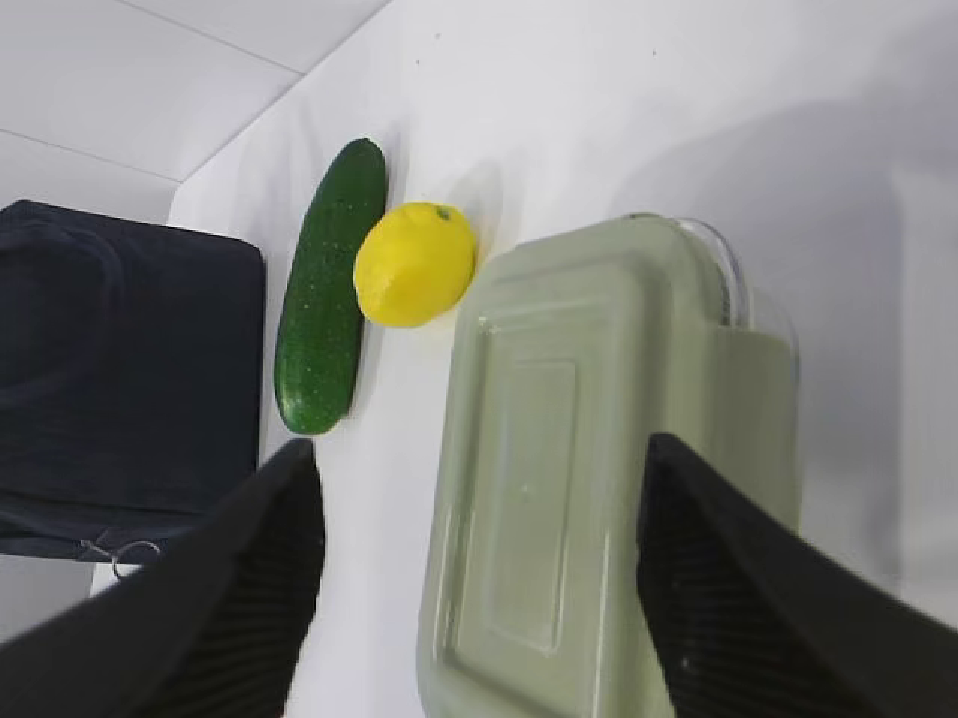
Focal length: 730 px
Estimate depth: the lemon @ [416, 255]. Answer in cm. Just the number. 30.9
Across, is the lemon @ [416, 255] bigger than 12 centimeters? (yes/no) No.
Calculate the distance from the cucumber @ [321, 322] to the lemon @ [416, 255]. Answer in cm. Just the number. 10.7
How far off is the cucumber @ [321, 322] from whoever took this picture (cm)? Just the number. 39.4
